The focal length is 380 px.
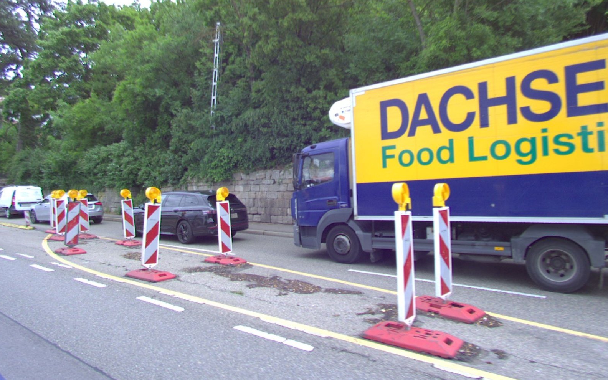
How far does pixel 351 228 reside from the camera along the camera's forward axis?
768 cm

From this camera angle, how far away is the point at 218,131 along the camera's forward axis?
17.7 meters

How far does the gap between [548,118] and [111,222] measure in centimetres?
1810

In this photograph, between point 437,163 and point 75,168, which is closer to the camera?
point 437,163

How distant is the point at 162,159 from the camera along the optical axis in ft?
63.2

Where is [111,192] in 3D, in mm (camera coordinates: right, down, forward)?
(-11115, 169, 21766)

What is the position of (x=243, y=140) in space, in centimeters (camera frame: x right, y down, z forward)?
(-248, -194, 1542)

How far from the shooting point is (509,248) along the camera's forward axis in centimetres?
601

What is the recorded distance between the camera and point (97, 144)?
23.5 meters

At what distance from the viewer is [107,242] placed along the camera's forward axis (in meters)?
11.2

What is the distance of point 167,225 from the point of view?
6.74m

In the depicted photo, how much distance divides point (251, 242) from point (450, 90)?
22.1 ft

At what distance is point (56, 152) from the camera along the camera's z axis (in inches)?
1124

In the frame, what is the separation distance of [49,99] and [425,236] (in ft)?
98.4

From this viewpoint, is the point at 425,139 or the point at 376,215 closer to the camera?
the point at 425,139

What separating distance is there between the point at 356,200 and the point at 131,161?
16.4 m

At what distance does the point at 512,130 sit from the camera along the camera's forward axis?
5.80 meters

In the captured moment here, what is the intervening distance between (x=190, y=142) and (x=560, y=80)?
15203 millimetres

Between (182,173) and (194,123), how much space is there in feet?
8.43

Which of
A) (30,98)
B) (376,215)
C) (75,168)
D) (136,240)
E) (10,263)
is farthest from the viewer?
(30,98)

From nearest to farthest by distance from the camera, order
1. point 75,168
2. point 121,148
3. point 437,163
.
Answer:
point 437,163
point 121,148
point 75,168

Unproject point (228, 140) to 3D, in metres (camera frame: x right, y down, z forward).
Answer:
(-3.17, -2.01, 15.94)

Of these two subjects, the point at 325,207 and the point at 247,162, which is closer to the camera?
the point at 325,207
